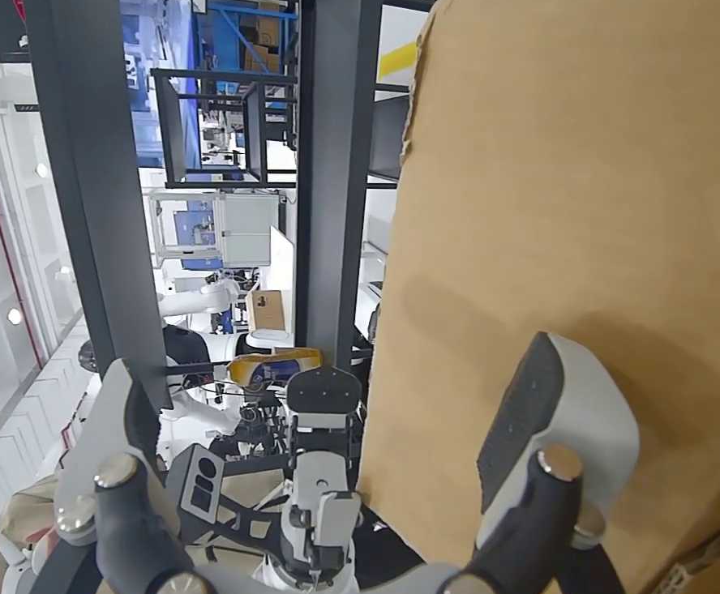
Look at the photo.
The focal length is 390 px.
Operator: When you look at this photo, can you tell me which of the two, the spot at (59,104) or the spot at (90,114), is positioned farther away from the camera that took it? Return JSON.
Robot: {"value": "spot at (90,114)"}
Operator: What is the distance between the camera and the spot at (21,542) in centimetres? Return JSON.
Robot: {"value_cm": 70.2}
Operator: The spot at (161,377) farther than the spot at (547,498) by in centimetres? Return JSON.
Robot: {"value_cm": 67.7}
